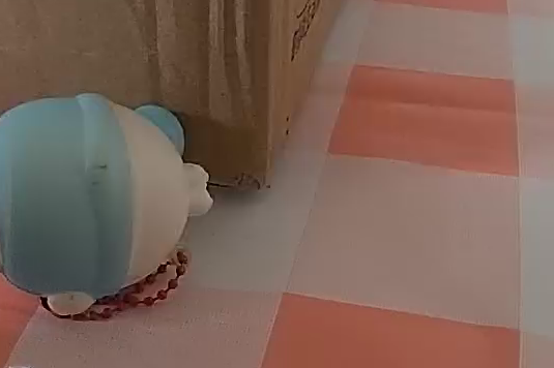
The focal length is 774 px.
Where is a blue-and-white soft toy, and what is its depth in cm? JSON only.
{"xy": [86, 207], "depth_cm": 15.2}
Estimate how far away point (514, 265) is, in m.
0.186
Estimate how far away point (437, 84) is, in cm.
25.5
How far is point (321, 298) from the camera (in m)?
0.178
